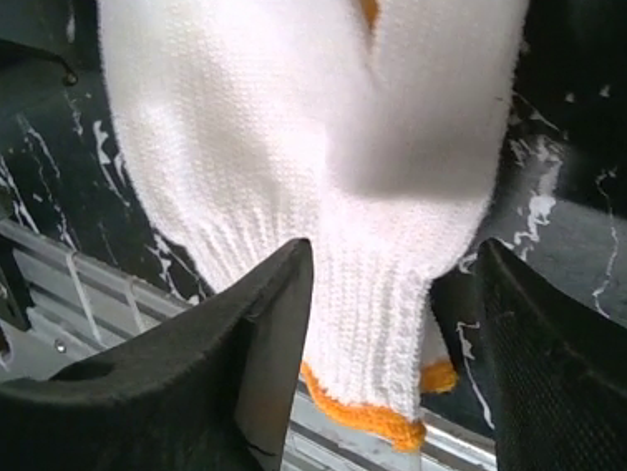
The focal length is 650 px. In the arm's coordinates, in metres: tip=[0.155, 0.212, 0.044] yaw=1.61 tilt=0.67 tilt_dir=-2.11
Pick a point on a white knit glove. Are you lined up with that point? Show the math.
White knit glove: pixel (417, 131)
Spot straight below the gripper: (428, 223)
Offset right in the image ≈ -0.005 m
Offset up in the image ≈ 0.022 m
Image right, in the arm's axes = (cos(yaw), sin(yaw)) = (cos(1.61), sin(1.61)) = (-0.039, 0.999)
Image up, in the arm's axes = (-sin(yaw), cos(yaw)) = (-0.999, -0.039)
Move = offset right * image right + offset up * image up = -0.005 * (-0.039, 0.999) + 0.022 * (-0.999, -0.039) = (-0.022, -0.006) m
New position = tip + move = (0.155, 0.212) + (-0.022, -0.006) = (0.133, 0.206) m
Length of the move = sqrt((-0.022)^2 + (-0.006)^2) = 0.023 m
Lined up (within 0.02 m)? 0.023 >= 0.02, so no
